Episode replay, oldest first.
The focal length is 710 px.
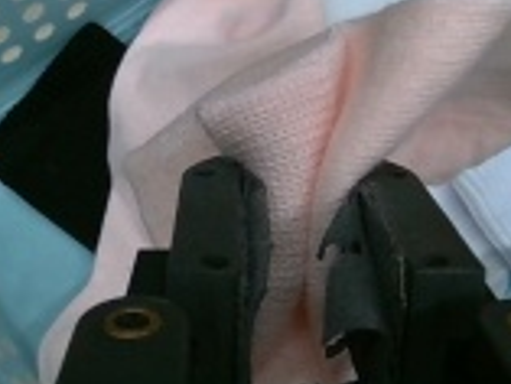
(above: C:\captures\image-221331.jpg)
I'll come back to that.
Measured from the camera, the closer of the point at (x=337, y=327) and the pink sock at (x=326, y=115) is the point at (x=337, y=327).
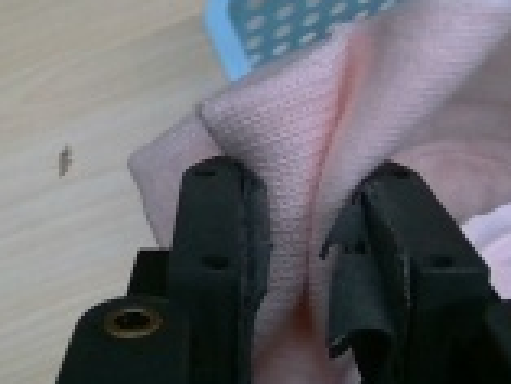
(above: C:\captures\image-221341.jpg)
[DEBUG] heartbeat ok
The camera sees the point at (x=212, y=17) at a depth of eleven inches.
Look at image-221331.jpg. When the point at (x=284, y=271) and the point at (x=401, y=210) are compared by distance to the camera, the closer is the point at (x=401, y=210).
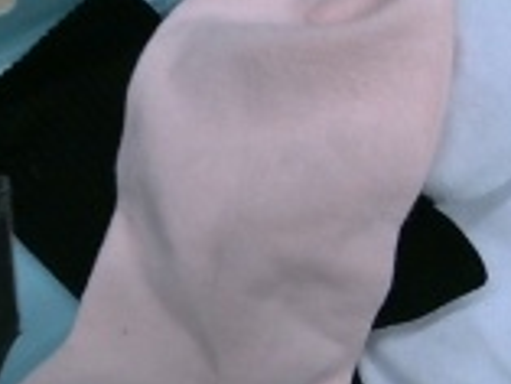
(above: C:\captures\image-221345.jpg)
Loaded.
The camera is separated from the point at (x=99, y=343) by seven inches.
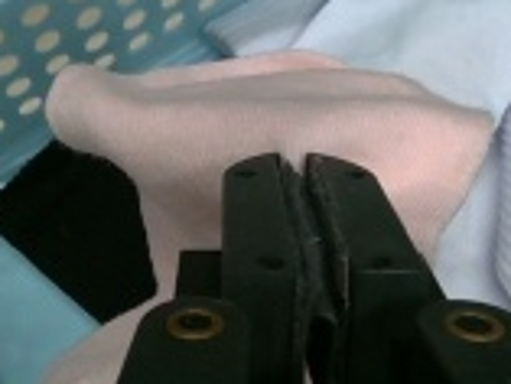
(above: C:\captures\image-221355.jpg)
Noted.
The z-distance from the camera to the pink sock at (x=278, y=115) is six inches.
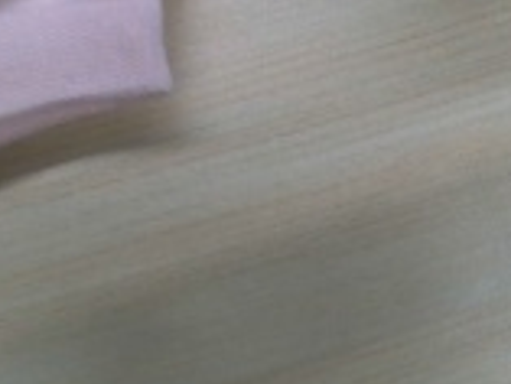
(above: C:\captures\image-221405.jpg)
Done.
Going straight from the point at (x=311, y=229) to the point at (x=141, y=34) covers two inches.
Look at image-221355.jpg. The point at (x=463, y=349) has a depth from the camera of three inches.
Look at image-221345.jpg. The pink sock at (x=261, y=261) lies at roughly seven inches from the camera.
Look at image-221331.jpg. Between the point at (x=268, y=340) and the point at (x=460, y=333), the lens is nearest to the point at (x=460, y=333).
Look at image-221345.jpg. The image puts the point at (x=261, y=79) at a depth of seven inches.
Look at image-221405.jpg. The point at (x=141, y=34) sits five inches from the camera.
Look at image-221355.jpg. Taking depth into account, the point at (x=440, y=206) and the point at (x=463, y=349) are three inches apart.
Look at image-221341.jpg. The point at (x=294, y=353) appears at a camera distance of five inches.
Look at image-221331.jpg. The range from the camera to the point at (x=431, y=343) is three inches.
